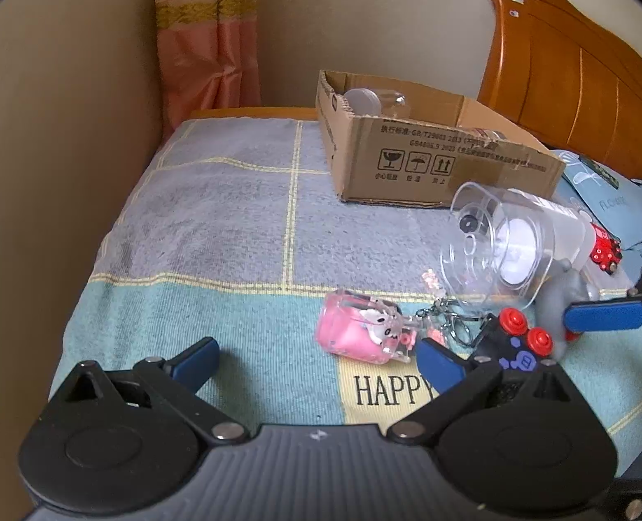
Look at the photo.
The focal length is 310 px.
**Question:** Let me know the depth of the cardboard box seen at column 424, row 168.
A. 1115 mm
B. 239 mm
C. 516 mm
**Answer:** B. 239 mm

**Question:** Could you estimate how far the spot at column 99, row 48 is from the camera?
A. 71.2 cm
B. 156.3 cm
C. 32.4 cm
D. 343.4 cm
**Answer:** C. 32.4 cm

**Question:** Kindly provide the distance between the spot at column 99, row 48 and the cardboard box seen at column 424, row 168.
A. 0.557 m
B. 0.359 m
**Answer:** A. 0.557 m

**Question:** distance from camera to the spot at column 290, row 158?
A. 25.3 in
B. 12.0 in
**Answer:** B. 12.0 in

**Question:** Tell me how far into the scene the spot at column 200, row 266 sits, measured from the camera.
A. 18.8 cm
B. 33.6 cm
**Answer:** A. 18.8 cm

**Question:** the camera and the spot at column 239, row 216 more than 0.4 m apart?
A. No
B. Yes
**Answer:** A. No

